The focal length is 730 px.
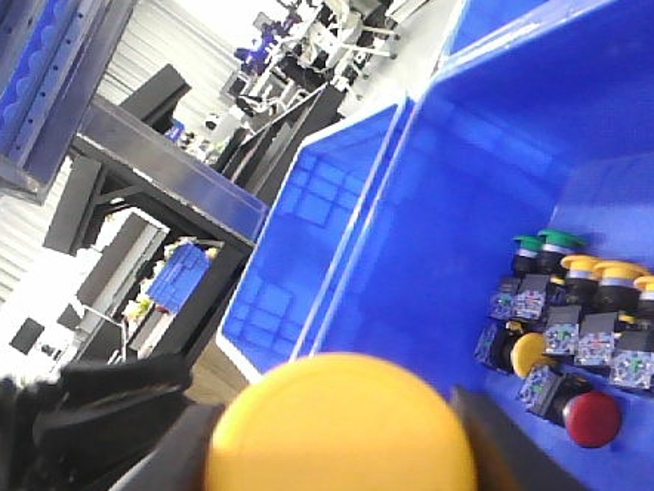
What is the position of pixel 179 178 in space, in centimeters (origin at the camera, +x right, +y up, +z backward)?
(-21.6, 9.8, -106.8)

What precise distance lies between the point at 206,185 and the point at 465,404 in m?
0.996

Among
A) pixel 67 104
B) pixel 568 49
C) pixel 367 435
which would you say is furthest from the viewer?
pixel 67 104

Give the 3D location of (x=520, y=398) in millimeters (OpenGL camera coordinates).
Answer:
(143, -114, -542)

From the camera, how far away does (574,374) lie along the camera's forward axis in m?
0.511

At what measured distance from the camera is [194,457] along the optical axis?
0.093 meters

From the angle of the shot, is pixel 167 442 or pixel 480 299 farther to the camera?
pixel 480 299

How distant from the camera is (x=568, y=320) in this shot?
0.528 metres

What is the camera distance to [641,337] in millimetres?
459

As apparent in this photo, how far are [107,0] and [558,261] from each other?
74.2cm

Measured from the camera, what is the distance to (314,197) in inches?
42.14

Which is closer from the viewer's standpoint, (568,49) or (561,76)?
(568,49)

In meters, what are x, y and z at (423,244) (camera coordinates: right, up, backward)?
(0.082, 0.001, -0.619)

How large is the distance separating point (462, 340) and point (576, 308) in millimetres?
129

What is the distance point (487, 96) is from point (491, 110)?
2.9 cm

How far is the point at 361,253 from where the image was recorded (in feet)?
1.985

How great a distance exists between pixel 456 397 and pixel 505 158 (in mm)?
551

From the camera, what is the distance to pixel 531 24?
483 mm

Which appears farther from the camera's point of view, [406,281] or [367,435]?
[406,281]

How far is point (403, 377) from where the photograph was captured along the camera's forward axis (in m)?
0.101

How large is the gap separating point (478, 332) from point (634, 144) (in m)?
0.198

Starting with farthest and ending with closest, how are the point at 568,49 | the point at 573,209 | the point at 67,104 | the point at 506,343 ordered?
the point at 67,104, the point at 573,209, the point at 506,343, the point at 568,49

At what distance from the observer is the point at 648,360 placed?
44.7 centimetres
